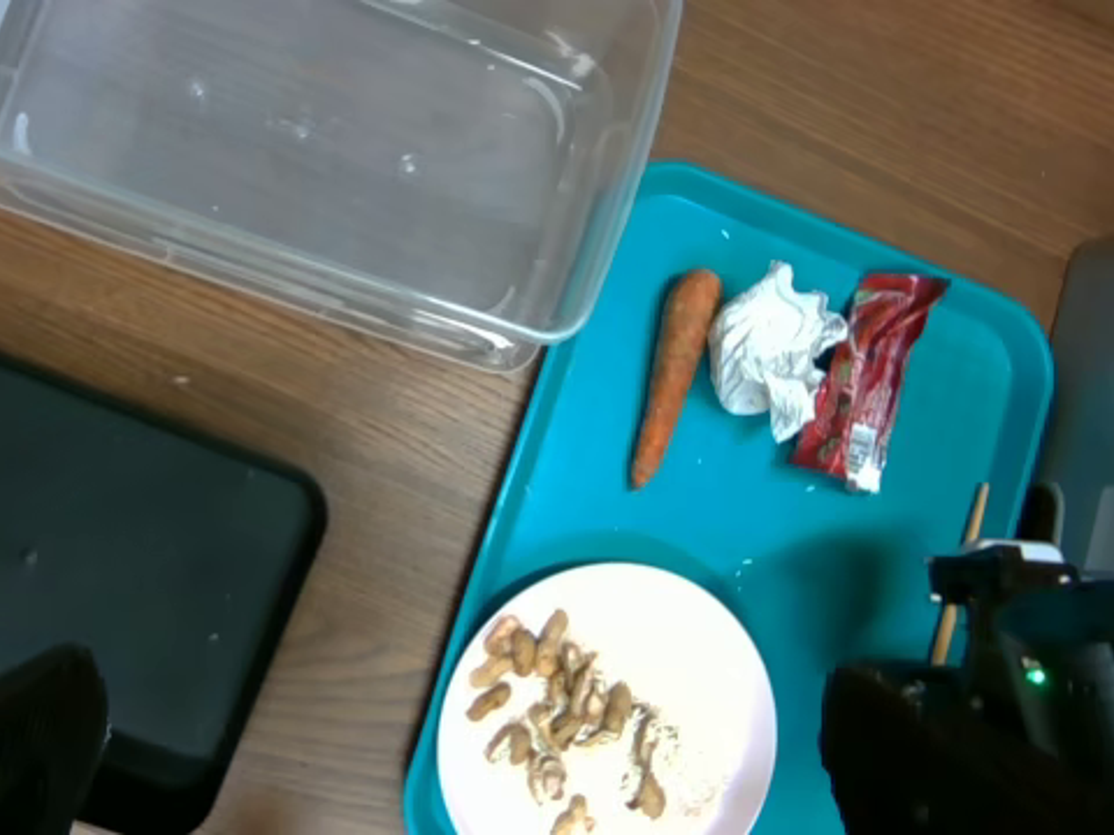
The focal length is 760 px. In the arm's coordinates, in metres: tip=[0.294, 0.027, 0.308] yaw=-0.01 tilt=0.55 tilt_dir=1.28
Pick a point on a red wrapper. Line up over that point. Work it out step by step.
Red wrapper: pixel (843, 441)
Where the gripper would land: (364, 520)
Gap right in the picture ~ 0.265 m
Gap up in the picture ~ 0.046 m
Picture right, in the arm's axes = (cos(yaw), sin(yaw)) = (cos(-0.01), sin(-0.01)) = (1.000, -0.010)
Picture up, in the arm's axes = (-sin(yaw), cos(yaw)) = (0.010, 1.000)
Move = gap right * picture right + gap up * picture up = 0.265 * (1.000, -0.010) + 0.046 * (0.010, 1.000) = (0.265, 0.043) m
Goal = tip + move = (0.294, 0.027) + (0.265, 0.043) = (0.559, 0.070) m
Length of the move = sqrt(0.265**2 + 0.043**2) = 0.268 m
Lined up before the move (within 0.02 m)? 0.268 >= 0.02, so no
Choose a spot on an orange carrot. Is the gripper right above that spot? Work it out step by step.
Orange carrot: pixel (692, 300)
Where the gripper would land: (364, 520)
Gap right in the picture ~ 0.174 m
Gap up in the picture ~ 0.121 m
Picture right, in the arm's axes = (cos(yaw), sin(yaw)) = (cos(-0.01), sin(-0.01)) = (1.000, -0.010)
Picture up, in the arm's axes = (-sin(yaw), cos(yaw)) = (0.010, 1.000)
Move = gap right * picture right + gap up * picture up = 0.174 * (1.000, -0.010) + 0.121 * (0.010, 1.000) = (0.175, 0.119) m
Goal = tip + move = (0.294, 0.027) + (0.175, 0.119) = (0.469, 0.146) m
Length of the move = sqrt(0.175**2 + 0.119**2) = 0.212 m
Lined up (within 0.02 m)? 0.212 >= 0.02, so no
